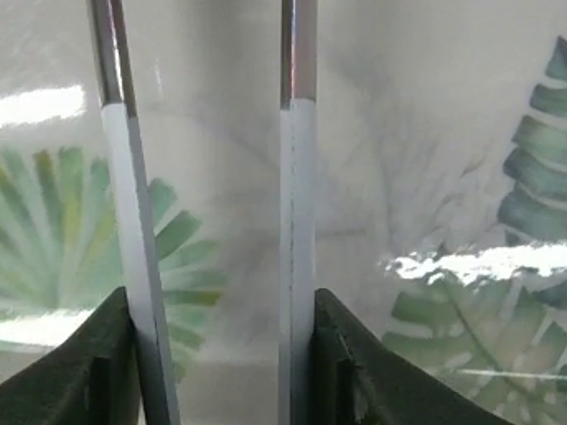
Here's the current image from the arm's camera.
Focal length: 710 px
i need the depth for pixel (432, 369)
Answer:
18.3 centimeters
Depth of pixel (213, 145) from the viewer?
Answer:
16.8 centimeters
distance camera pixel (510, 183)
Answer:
17.3 centimeters
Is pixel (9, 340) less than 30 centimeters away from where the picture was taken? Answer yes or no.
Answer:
yes
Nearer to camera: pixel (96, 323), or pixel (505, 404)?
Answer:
pixel (96, 323)
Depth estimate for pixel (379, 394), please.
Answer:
9.0 centimeters
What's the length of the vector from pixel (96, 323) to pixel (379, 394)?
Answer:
5.2 centimeters
